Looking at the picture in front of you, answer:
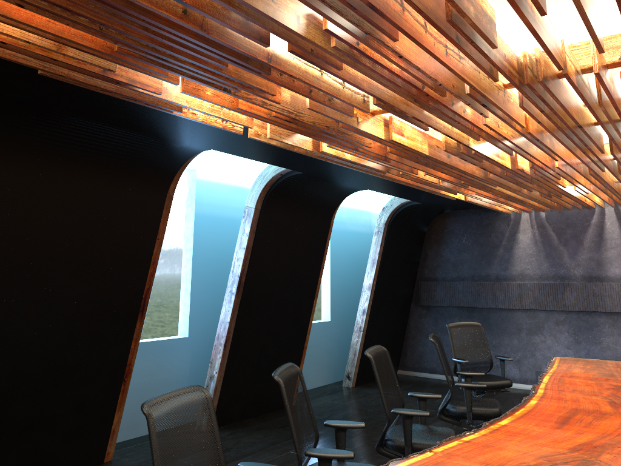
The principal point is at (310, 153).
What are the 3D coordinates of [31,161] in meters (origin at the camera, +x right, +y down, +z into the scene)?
(-2.29, 0.06, 4.36)

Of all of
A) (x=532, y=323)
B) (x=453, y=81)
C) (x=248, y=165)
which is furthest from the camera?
(x=532, y=323)

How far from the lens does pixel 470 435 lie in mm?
3457

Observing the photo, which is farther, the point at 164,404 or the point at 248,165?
the point at 248,165

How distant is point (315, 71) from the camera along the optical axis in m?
3.16

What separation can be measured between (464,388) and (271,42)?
4.09 m

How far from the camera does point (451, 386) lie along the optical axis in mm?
5766

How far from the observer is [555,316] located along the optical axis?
29.0ft

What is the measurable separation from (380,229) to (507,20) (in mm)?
5954

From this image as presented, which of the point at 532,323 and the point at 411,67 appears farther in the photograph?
the point at 532,323

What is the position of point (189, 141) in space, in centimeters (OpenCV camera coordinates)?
(-111, -11, 489)

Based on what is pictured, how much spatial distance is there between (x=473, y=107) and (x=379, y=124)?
97 centimetres

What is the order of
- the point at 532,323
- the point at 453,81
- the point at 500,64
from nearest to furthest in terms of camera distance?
the point at 500,64, the point at 453,81, the point at 532,323

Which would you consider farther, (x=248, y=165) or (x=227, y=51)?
(x=248, y=165)

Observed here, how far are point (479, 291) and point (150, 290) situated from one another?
6.34 meters

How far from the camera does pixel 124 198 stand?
5.10 meters

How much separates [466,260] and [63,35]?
8.81 m

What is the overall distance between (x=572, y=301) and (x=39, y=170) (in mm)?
8141

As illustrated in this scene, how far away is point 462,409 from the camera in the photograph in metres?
5.21

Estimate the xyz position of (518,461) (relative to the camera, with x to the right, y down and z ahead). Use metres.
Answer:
(1.16, 1.73, 2.98)

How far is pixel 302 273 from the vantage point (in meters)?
7.46

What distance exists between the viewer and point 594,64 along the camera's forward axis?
9.59 ft

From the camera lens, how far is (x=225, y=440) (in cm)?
607
